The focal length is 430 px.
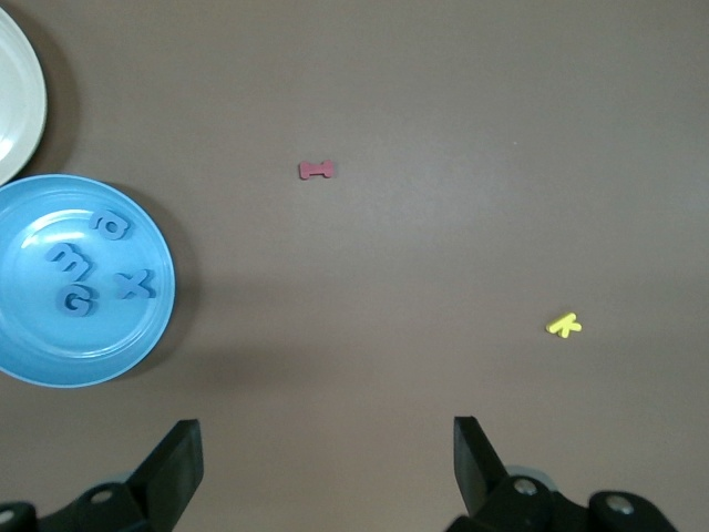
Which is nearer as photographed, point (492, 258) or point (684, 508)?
point (492, 258)

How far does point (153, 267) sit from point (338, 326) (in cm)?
19.1

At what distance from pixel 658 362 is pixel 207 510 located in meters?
0.523

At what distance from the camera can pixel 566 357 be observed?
473 mm

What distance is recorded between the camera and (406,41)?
42.6 centimetres

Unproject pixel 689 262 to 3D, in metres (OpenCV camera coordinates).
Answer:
(0.375, -0.006, 0.478)

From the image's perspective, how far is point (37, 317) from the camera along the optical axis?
0.408 meters

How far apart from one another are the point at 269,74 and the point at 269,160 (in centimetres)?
8.2

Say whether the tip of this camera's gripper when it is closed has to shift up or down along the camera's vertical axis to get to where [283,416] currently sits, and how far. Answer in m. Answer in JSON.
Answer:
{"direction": "down", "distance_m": 0.095}

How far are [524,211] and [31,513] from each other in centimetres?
45.2

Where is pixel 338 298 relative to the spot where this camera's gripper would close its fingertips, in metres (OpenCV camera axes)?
(-0.008, -0.028, 0.277)

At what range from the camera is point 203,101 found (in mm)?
411

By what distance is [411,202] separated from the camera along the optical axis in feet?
1.445

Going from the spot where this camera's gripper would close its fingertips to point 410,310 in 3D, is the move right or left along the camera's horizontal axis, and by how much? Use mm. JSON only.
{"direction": "right", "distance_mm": 67}

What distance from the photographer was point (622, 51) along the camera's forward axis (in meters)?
0.449

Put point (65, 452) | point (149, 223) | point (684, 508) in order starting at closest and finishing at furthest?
point (149, 223) → point (65, 452) → point (684, 508)

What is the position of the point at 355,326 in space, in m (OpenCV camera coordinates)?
(-0.002, 0.061, 0.445)

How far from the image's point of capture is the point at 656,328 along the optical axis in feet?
1.578

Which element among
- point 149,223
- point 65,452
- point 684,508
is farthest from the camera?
point 684,508

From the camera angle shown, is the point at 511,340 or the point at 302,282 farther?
the point at 511,340

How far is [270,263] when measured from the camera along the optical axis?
1.413 ft

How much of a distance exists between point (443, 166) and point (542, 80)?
0.455ft

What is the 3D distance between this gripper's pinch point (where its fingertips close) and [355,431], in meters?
0.312

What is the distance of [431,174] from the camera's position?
440mm

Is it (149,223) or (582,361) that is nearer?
(149,223)

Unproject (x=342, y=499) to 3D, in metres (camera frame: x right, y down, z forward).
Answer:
(-0.015, 0.250, 0.460)

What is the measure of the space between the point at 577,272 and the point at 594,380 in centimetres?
12.6
